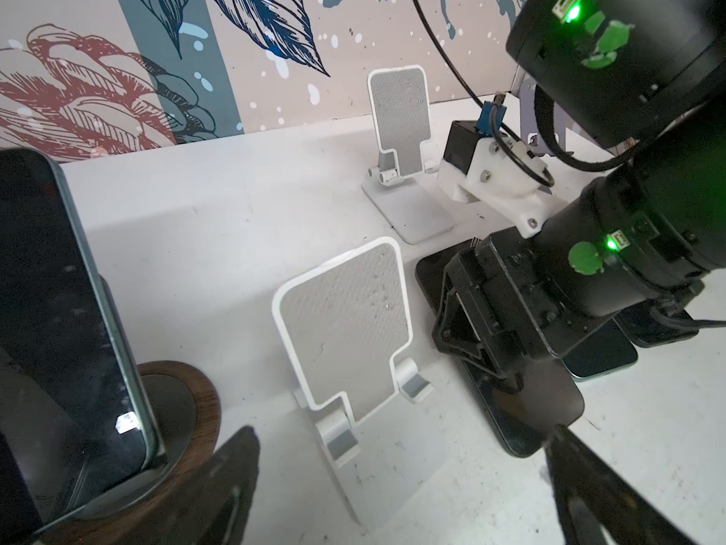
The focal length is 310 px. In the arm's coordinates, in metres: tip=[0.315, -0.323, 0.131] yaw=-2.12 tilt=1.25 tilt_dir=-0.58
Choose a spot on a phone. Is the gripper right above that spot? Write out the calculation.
Phone: pixel (57, 430)
Going straight down, the gripper lands at: (375, 513)
Gap right in the image ≈ -0.134 m
Gap up in the image ≈ 0.014 m
Image right, in the arm's axes = (cos(yaw), sin(yaw)) = (cos(-2.12), sin(-2.12)) = (-0.522, -0.853)
Image up, in the arm's axes = (-sin(yaw), cos(yaw)) = (0.853, -0.522)
Move = gap right × image right + gap up × image up = -0.134 × (-0.522, -0.853) + 0.014 × (0.853, -0.522) = (0.082, 0.107) m
Target = tip + move = (0.315, -0.323) + (0.082, 0.107) = (0.397, -0.216) m
Length of the move = √(0.082² + 0.107²) = 0.135 m
Lined up (within 0.02 m)? 0.135 ≥ 0.02, so no
